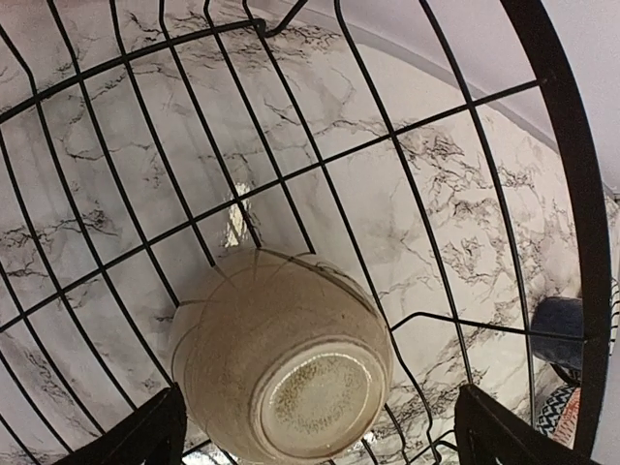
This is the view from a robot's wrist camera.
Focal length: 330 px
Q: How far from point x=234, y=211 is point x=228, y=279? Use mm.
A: My estimate is 58 millimetres.
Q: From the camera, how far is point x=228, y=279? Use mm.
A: Roughly 143 millimetres from the viewpoint.
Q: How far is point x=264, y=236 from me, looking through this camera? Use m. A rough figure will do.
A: Its depth is about 0.20 metres.
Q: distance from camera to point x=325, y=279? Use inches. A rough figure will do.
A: Around 6 inches.
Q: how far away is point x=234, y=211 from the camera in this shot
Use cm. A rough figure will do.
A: That's 19 centimetres.
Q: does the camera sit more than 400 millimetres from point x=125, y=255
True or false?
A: False.
